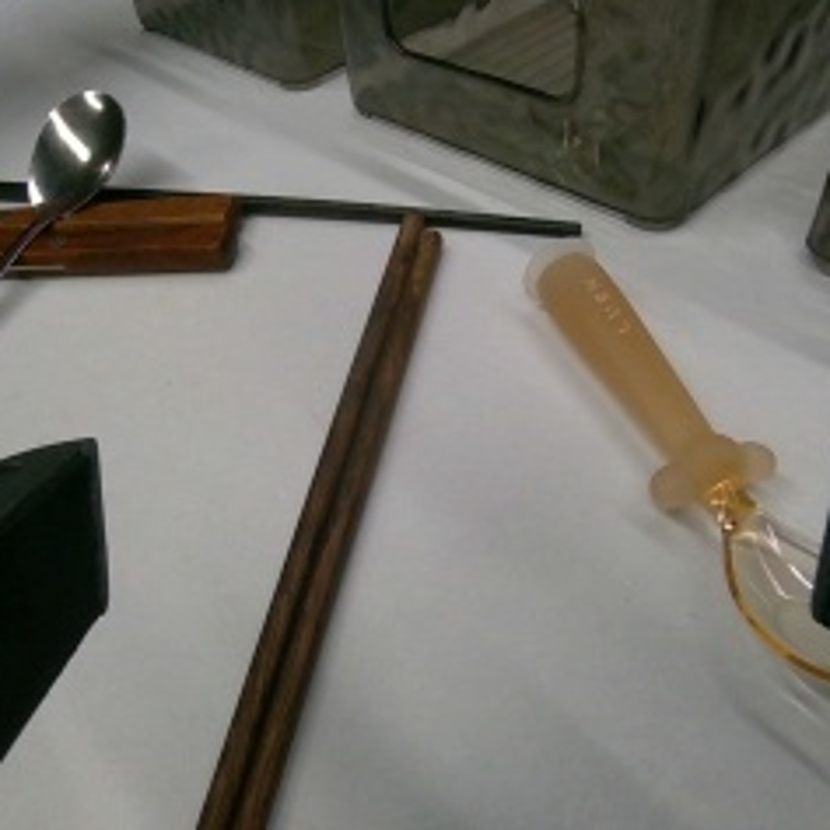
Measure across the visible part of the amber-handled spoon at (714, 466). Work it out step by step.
Physical size ≈ 2.2 cm
Edge pixels: (663, 506), (746, 442)
Size in pixels = √((746 - 663)² + (506 - 442)²) = 105 px
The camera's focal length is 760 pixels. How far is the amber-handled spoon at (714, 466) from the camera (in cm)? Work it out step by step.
Distance from the camera = focal length × physical size / size in pixels = 760 × 2.2 / 105 = 15.9 cm
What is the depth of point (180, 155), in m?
0.305
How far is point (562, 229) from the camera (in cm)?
23.1
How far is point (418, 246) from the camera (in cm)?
23.1
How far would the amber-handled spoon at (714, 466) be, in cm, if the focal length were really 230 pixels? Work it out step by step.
Distance from the camera = focal length × physical size / size in pixels = 230 × 2.2 / 105 = 4.8 cm
